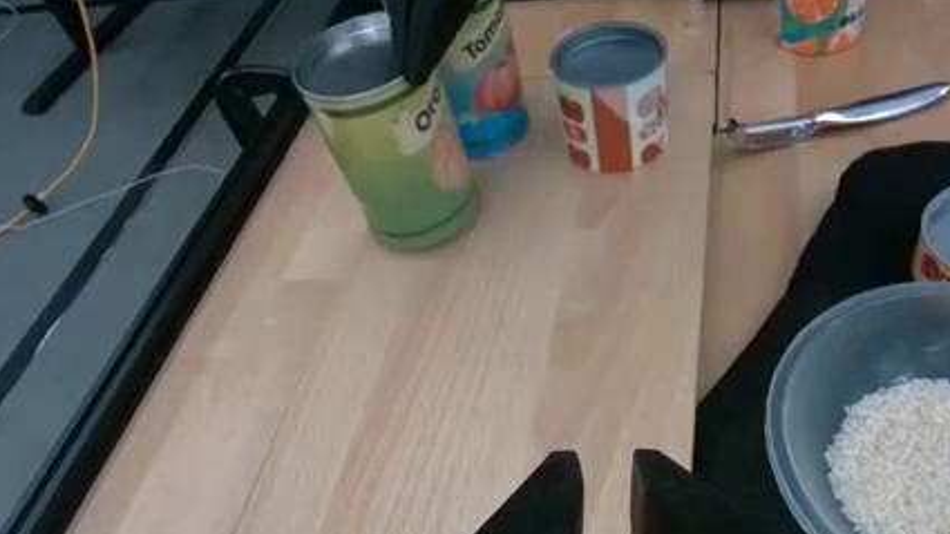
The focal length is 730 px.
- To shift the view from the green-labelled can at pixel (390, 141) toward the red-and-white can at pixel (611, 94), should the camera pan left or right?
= right
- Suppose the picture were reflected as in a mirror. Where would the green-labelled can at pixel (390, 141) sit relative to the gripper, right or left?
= right
